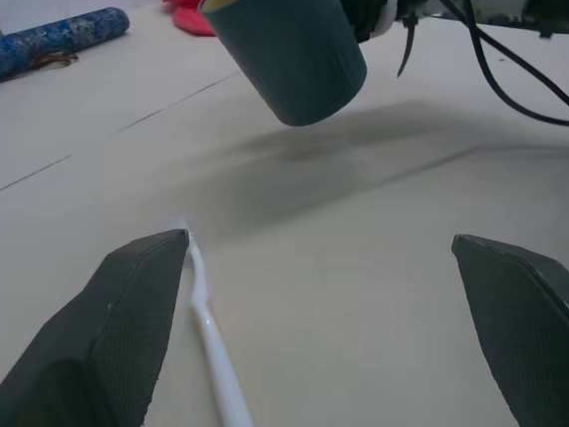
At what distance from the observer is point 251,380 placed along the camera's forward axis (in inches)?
6.21

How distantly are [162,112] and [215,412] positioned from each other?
1.023 feet

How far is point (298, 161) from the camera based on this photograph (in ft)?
0.96

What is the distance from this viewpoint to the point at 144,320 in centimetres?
7.3

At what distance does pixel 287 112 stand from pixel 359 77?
0.05 m

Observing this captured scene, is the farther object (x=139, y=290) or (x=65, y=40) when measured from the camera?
(x=65, y=40)

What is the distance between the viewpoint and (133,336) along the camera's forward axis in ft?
0.22

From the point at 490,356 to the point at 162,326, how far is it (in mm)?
70

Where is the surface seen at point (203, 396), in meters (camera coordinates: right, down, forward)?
(-0.032, 0.072, 0.153)

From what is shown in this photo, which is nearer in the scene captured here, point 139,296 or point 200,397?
point 139,296

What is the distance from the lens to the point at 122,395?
64mm

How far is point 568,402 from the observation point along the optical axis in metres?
0.06

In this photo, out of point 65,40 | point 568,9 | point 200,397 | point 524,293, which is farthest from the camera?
point 65,40

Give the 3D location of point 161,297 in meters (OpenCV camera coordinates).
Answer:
(-0.026, 0.018, 0.082)

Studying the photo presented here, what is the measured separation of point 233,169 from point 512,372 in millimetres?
242

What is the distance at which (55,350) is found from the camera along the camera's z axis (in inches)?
2.22

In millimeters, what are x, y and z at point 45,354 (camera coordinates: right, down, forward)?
(-35, 20, 57)

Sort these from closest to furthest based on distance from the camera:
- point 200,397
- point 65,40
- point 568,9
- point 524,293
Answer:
point 524,293 → point 200,397 → point 568,9 → point 65,40

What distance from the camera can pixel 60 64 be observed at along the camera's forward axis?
0.53m

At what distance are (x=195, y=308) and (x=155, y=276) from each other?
0.367 ft

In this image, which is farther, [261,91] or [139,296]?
[261,91]

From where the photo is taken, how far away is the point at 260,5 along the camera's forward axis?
0.685 feet

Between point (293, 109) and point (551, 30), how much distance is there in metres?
0.19
